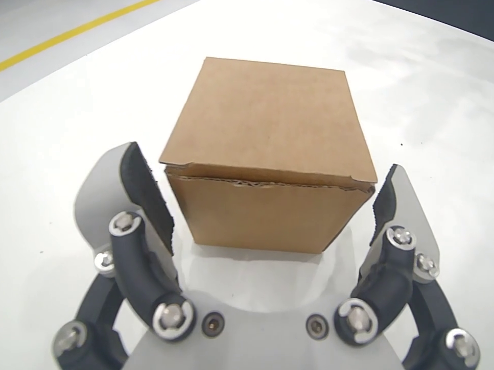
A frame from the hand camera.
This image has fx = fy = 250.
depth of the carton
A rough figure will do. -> 0.10 m.
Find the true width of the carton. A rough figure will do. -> 0.08 m.
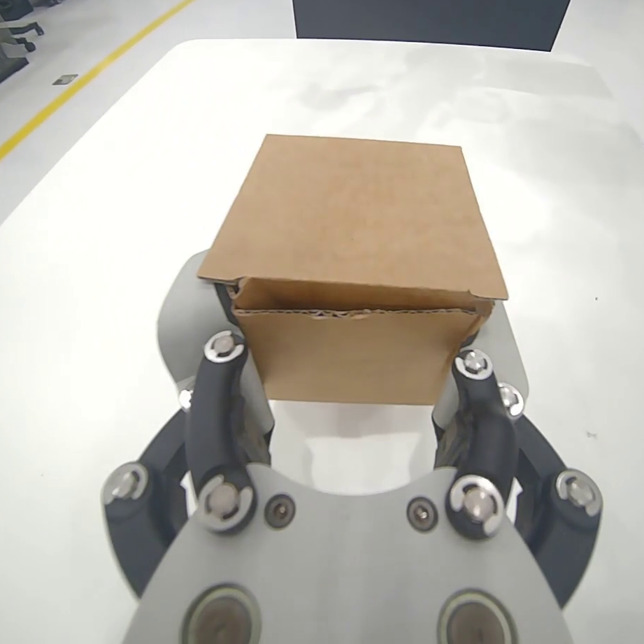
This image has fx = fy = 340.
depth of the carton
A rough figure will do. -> 0.11 m.
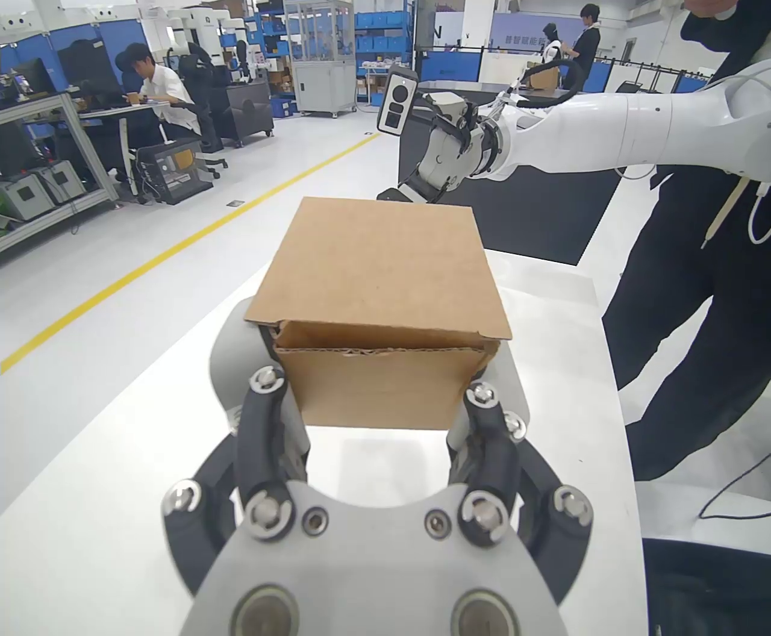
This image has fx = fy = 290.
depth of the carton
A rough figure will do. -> 0.10 m.
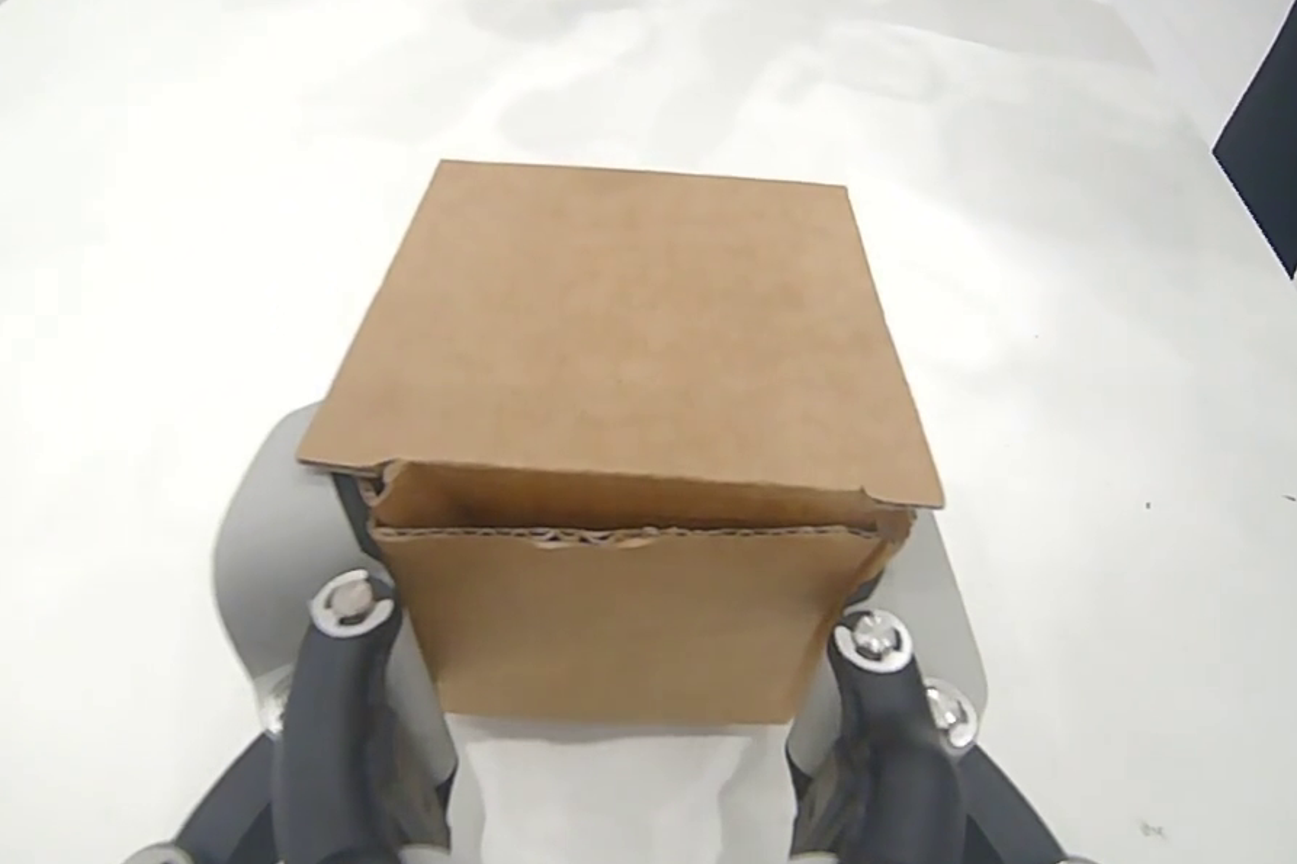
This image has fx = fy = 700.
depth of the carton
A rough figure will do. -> 0.11 m.
